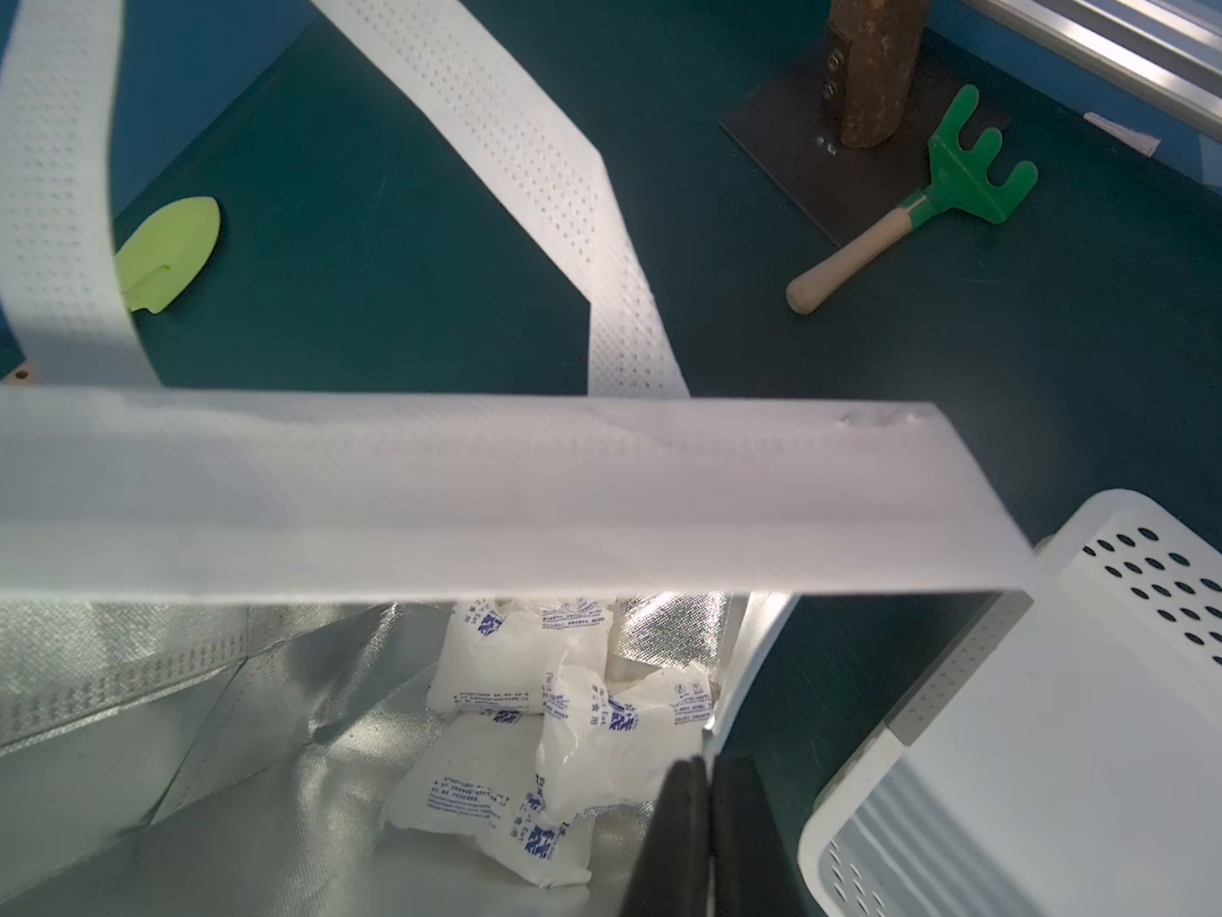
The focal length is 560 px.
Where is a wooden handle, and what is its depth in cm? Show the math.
Location: (820, 281)
Endpoints: (789, 306), (907, 211)
Span in the image = √((907 - 789)² + (306 - 211)²) = 151 px
Actual span ≈ 9.8 cm
Depth = focal length × actual span / span in the image = 560 × 9.8 / 151 = 36.3 cm
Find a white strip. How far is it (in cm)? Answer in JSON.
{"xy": [43, 170], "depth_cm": 9.1}
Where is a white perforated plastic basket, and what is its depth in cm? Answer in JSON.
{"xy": [1151, 809], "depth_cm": 28.6}
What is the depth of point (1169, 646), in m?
0.301
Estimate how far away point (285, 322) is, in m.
0.426
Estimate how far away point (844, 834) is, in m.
0.300
